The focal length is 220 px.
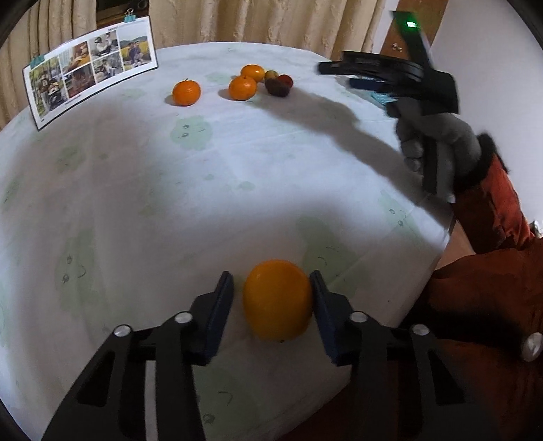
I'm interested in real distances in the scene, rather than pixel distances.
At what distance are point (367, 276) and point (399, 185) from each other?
0.459 feet

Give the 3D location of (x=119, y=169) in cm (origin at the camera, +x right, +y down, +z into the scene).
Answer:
(-14.3, -4.8, 16.1)

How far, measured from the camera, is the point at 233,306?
0.119 metres

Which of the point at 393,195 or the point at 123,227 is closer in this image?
the point at 123,227

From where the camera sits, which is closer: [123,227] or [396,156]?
[123,227]

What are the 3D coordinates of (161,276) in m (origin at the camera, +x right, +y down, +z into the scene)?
(-0.069, 0.035, 0.119)

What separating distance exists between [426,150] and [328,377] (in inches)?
8.94

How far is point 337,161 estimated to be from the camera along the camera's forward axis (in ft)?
0.714

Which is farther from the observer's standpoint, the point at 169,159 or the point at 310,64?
the point at 310,64

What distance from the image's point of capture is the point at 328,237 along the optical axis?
0.159 m

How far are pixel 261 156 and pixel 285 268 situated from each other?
0.417 feet

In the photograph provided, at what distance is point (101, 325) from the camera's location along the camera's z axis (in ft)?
0.297

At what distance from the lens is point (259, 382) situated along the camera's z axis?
9.5 cm

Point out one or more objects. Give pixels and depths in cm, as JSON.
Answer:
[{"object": "orange", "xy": [277, 299], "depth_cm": 9.6}]

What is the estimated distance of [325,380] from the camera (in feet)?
0.327

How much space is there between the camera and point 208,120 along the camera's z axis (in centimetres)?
22.5

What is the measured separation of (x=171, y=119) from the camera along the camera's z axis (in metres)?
0.217

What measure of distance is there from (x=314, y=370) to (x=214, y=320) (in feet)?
0.239
